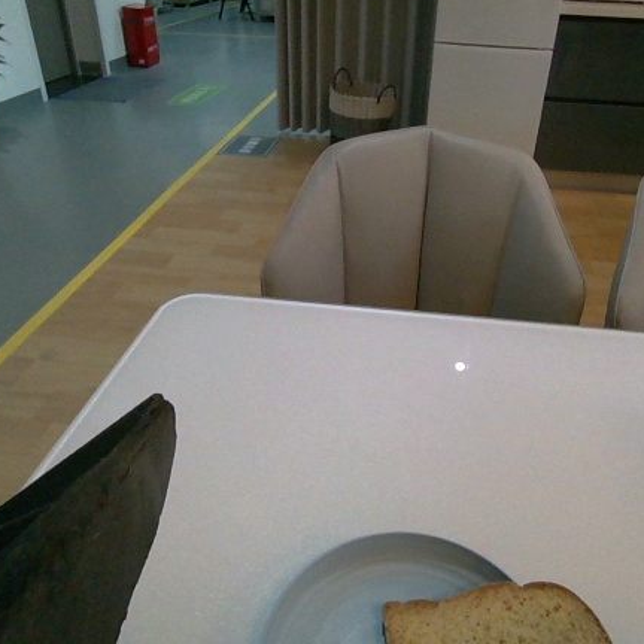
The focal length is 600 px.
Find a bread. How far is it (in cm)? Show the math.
Pixel: (497, 616)
Edge pixels: (383, 612), (592, 612)
Size in pixels = 592 − 383 = 209 px
Physical size ≈ 14.0 cm
Distance = focal length × physical size / size in pixels = 600 × 14.0 / 209 = 40.2 cm
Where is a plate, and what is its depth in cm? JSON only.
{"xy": [331, 598], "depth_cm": 44.1}
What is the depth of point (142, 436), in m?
0.086
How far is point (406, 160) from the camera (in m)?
0.907
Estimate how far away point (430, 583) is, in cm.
45.1
